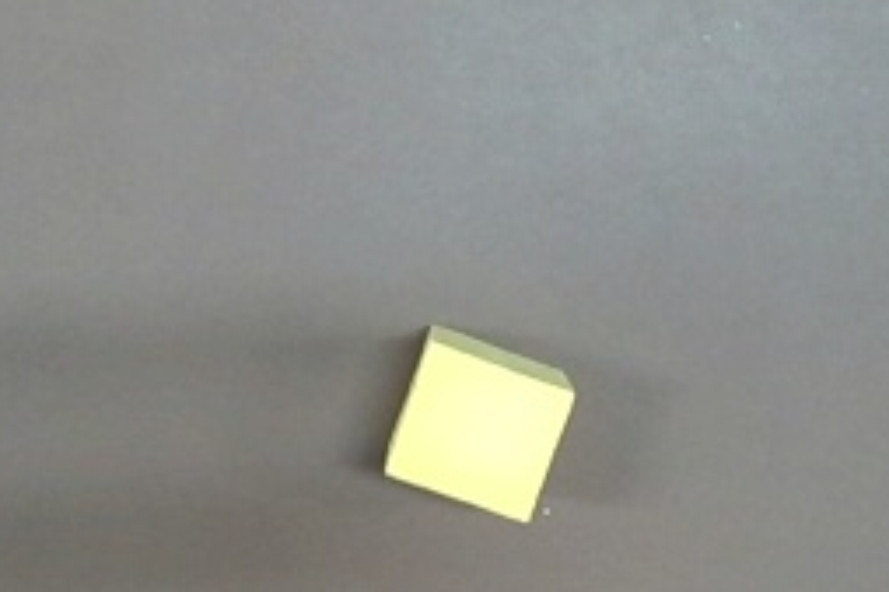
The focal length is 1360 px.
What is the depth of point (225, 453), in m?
0.615
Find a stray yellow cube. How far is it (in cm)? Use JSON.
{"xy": [484, 418], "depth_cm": 55.2}
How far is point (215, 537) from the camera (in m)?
0.620
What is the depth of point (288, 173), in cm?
60.0
